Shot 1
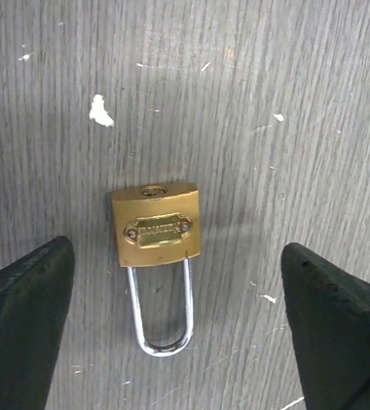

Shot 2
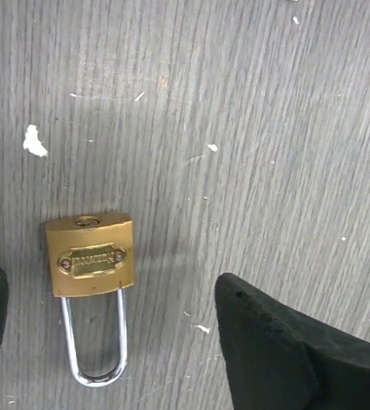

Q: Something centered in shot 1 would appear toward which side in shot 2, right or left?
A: Left.
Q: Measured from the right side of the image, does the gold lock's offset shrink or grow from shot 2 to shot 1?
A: Shrink.
